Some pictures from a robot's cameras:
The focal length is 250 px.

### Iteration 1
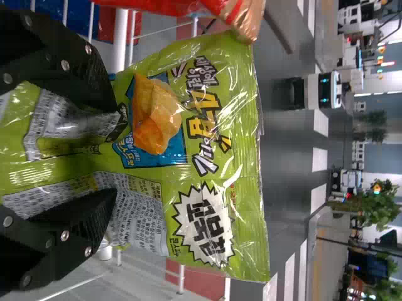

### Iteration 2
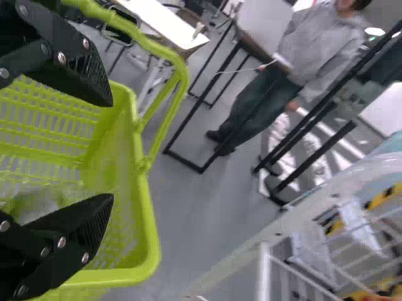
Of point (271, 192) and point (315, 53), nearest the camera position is point (315, 53).
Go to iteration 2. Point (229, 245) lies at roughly 51.8 inches from the camera.
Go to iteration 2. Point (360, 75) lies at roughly 57.0 inches from the camera.
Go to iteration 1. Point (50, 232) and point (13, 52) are 3.0 inches apart.
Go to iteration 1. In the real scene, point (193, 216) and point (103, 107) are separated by 3.4 inches, point to point.
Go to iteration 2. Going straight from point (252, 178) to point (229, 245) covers 25.0 inches.
